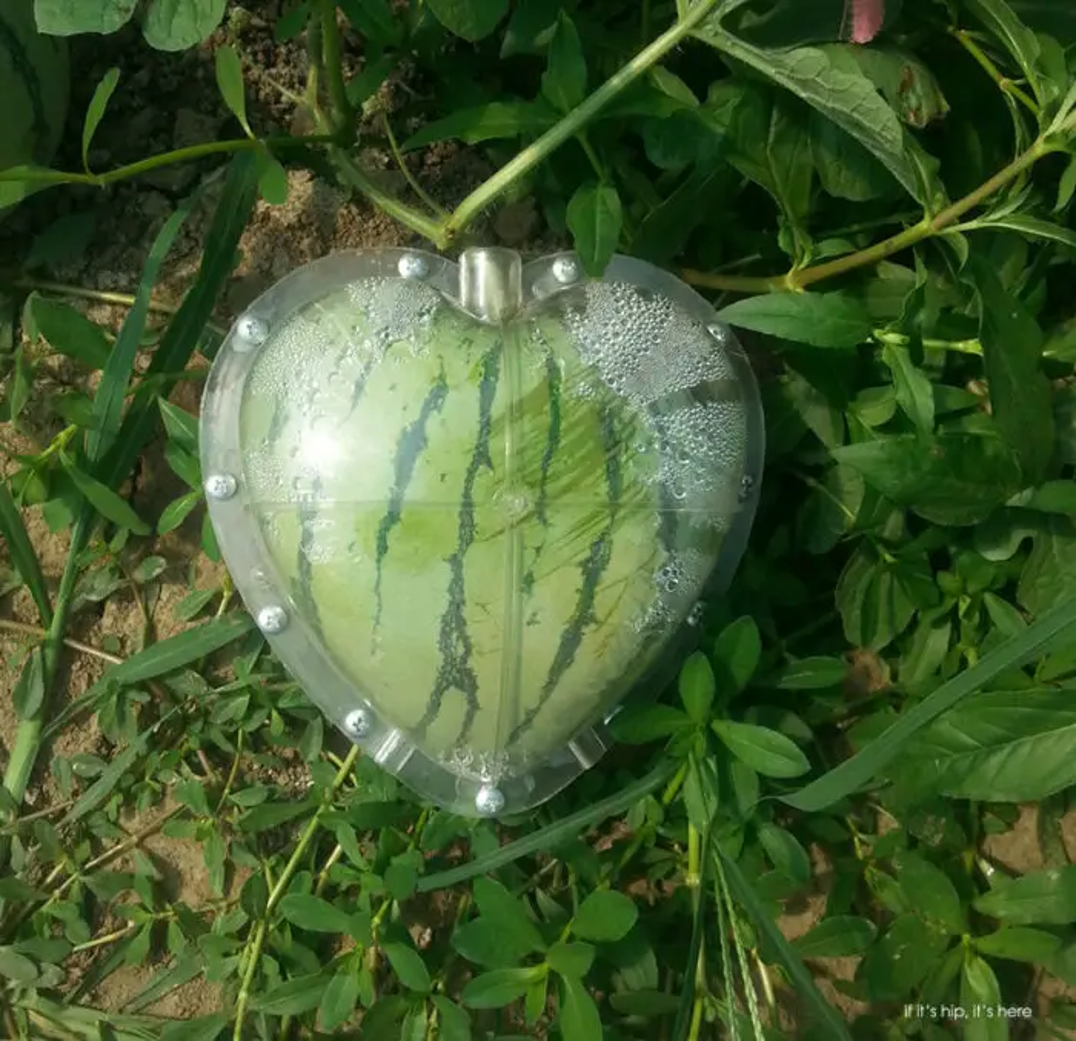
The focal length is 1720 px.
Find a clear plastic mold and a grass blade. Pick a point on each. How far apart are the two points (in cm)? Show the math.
Clear plastic mold: pixel (478, 498), depth ≈ 58.5 cm
Grass blade: pixel (552, 831), depth ≈ 63.2 cm
Gap across the image ≈ 12.4 cm
Depth gap = 63.2 - 58.5 = 4.7 cm
Total distance = √(gap across the image² + depth gap²) = √(12.4² + 4.7²) = 13.3 cm
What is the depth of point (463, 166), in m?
0.719
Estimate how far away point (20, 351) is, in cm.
68.7
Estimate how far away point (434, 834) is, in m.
0.654
